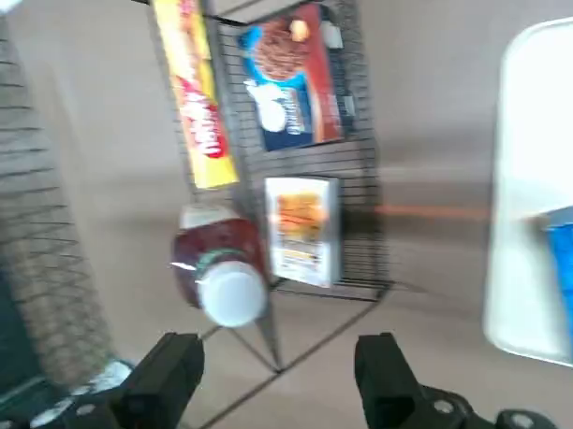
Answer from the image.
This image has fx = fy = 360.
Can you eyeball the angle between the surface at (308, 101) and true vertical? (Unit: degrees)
~85 deg
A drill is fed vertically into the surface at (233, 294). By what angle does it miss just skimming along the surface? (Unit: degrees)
~42 deg
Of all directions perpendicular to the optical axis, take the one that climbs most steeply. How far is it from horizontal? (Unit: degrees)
~38 deg
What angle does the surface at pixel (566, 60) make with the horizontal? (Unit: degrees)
~0 deg
